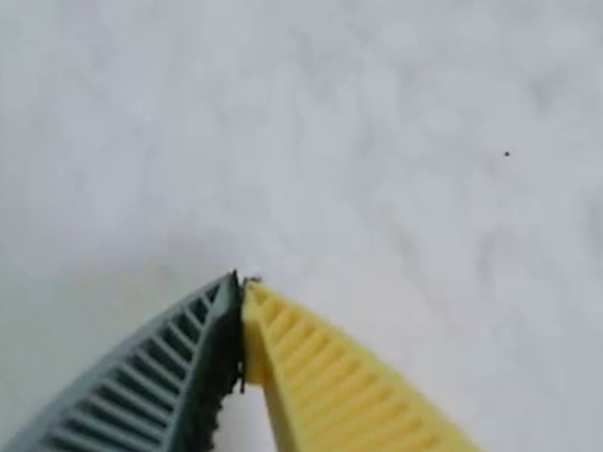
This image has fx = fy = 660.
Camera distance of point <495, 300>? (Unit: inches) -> 5.4
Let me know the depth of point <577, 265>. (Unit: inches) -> 5.4
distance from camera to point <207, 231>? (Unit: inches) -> 5.5
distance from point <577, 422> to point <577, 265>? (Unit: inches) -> 1.2
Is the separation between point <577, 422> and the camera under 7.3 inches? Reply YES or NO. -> YES
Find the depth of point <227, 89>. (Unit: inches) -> 5.6
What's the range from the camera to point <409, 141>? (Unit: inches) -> 5.5
